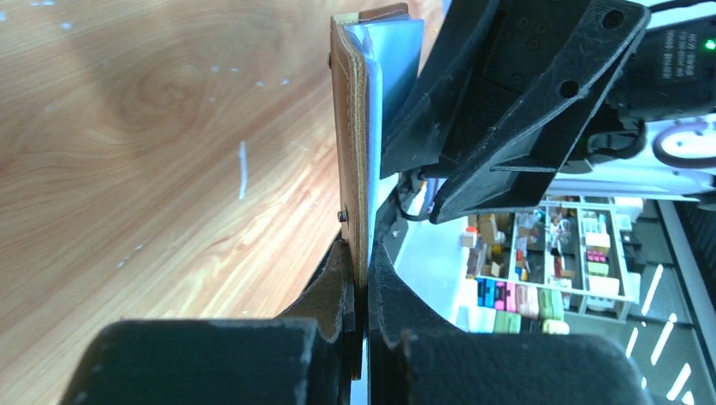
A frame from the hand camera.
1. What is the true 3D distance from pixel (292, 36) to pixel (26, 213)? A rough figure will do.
18 centimeters.
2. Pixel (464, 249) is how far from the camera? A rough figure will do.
96 centimeters.
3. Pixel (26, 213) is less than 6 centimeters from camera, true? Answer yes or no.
No.
